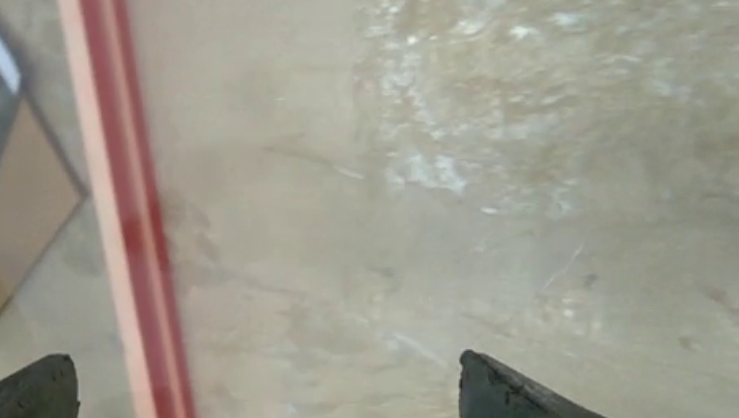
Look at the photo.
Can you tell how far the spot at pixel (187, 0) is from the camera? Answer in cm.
28.1
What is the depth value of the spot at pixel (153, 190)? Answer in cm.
31.8
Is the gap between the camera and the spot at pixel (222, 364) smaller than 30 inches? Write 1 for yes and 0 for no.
1
